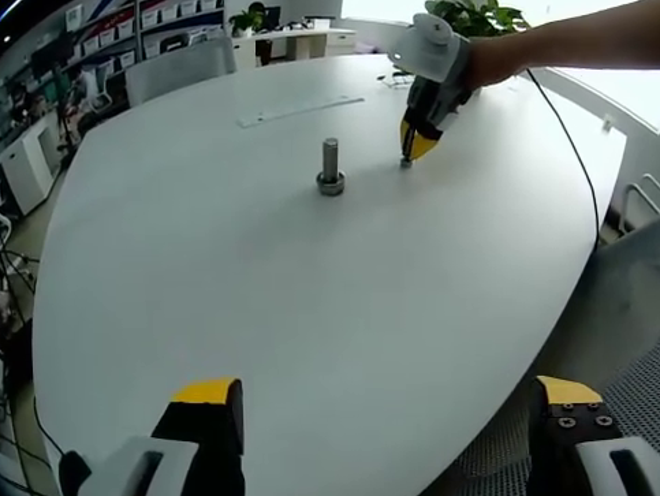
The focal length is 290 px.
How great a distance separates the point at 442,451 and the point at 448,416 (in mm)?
28

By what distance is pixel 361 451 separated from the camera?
15.7 cm

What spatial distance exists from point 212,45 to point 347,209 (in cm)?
102.0

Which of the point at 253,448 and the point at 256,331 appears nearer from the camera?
the point at 253,448

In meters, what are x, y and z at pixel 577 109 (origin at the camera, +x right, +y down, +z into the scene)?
(1.274, -0.776, 0.985)

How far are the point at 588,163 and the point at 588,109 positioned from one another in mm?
1657

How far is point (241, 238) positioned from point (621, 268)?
0.45m

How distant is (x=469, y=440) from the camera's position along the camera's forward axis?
0.504 ft

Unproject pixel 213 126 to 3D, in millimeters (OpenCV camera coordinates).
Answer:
(-246, -246, 523)

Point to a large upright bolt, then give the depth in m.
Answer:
(331, 167), 0.325 m

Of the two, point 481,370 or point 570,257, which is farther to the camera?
point 570,257

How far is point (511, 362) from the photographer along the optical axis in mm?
192

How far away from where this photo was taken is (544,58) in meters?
0.20

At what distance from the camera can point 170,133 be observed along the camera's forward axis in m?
0.53

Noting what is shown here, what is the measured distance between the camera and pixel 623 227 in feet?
2.63

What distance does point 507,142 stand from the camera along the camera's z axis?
0.50m

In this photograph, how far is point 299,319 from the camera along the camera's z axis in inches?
9.12

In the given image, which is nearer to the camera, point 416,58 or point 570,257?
point 416,58
